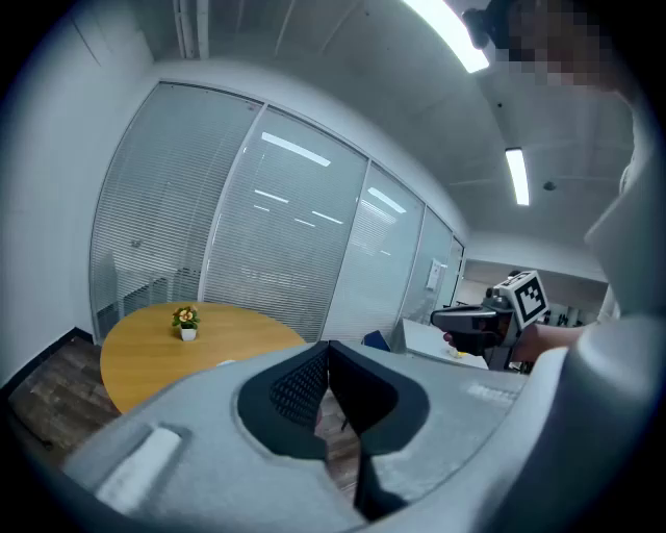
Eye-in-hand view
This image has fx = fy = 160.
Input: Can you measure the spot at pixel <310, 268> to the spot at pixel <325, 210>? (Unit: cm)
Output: 51.3 cm
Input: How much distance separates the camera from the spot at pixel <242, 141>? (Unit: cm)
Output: 91.6 cm
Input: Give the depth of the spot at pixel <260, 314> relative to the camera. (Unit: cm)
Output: 109.2 cm
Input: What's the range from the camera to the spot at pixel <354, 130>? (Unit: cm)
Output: 136.6 cm
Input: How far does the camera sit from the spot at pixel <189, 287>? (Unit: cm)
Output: 90.1 cm
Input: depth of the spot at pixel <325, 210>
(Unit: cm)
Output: 132.0 cm
